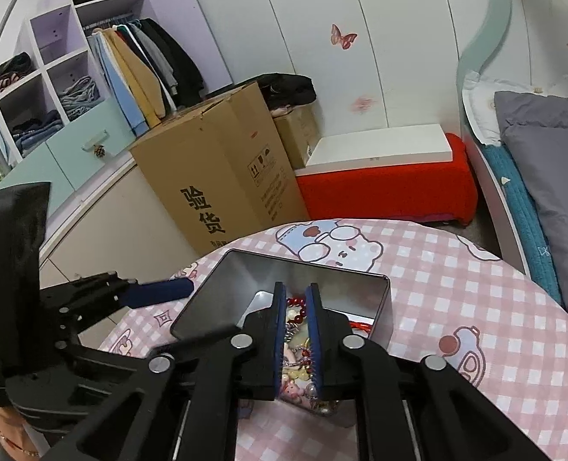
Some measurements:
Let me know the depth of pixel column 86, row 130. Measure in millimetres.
771 mm

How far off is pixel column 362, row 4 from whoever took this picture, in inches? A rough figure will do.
31 in

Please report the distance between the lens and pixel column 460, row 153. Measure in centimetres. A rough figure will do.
90 cm

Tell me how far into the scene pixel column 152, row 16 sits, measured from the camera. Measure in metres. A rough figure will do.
0.95 m

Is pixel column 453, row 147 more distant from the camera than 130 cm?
nope

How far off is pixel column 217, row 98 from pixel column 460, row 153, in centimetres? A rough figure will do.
97 cm

